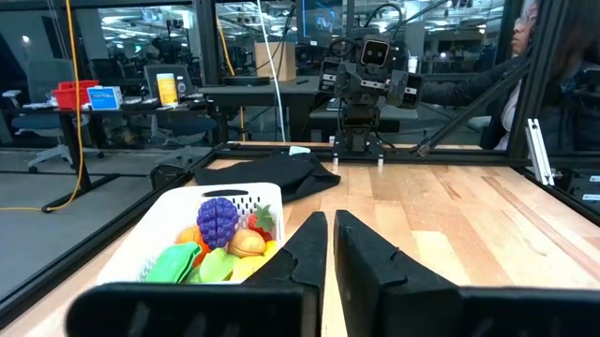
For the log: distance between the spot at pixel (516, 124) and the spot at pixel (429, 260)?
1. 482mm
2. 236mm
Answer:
1.
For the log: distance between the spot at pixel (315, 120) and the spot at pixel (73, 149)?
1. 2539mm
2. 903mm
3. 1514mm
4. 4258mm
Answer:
1.
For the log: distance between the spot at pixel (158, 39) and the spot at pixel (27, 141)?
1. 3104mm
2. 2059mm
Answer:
2.
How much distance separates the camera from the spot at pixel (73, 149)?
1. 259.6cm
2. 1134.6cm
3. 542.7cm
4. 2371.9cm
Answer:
1.
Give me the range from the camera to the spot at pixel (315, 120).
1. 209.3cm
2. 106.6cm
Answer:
2.
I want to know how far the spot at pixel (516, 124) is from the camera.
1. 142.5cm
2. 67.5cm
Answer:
2.
